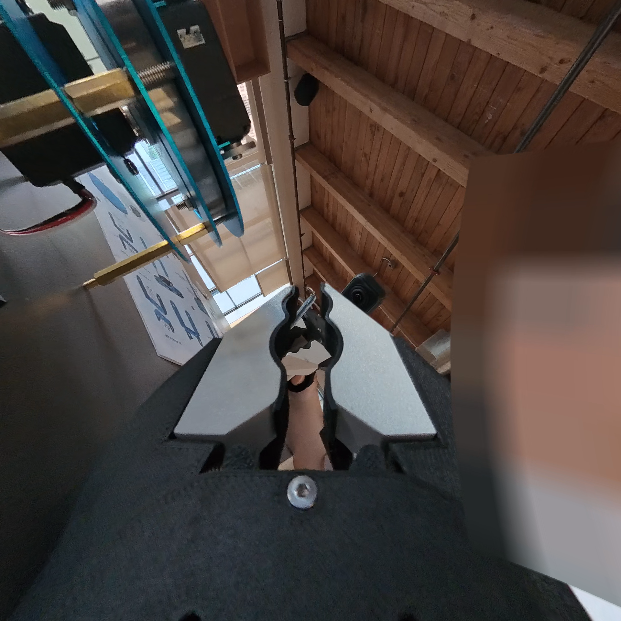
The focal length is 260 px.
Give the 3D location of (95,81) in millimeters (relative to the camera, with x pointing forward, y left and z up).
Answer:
(66, 54, 58)

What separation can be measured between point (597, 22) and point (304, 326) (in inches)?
90.93

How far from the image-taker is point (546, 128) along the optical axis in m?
1.684

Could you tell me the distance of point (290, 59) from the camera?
299.1cm

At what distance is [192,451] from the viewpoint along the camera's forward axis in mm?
61

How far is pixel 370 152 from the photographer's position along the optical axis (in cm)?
305.5

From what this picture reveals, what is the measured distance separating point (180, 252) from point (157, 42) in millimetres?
62

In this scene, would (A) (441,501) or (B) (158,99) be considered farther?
(B) (158,99)

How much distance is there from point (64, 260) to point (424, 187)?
3130mm

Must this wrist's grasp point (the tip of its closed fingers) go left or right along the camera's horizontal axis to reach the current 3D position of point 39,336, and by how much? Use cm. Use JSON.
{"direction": "left", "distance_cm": 8.4}

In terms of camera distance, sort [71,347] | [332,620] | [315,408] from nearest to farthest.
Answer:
[332,620], [71,347], [315,408]

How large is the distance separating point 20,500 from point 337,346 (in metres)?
0.084

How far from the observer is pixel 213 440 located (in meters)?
0.063

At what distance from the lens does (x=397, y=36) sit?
84.46 inches

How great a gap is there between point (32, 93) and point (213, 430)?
0.399ft

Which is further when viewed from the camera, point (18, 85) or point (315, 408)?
point (315, 408)

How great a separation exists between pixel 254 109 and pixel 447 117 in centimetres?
233.8

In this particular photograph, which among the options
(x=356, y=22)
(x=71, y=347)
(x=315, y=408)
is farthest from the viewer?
(x=356, y=22)

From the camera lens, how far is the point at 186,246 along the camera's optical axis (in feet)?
14.165

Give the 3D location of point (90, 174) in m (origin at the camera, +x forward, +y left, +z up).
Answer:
(0.257, 0.218, 0.134)

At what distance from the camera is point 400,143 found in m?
2.643

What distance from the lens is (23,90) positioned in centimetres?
8.3

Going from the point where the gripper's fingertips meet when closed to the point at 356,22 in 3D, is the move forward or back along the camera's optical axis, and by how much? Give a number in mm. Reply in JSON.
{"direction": "forward", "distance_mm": 2222}

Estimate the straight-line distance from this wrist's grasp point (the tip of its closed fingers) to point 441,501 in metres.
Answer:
0.118

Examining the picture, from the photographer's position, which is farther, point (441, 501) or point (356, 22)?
point (356, 22)

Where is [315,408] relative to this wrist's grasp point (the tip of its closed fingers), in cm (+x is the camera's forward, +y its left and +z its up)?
(18.2, -0.7, -14.0)

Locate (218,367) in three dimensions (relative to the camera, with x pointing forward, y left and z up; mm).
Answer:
(83, 29, -18)
